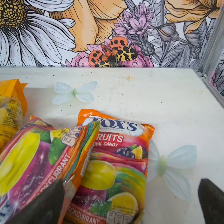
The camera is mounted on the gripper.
The pink multicolour packet located at 28,170: nearer than 8 in to the end effector's fingertips?
=> yes
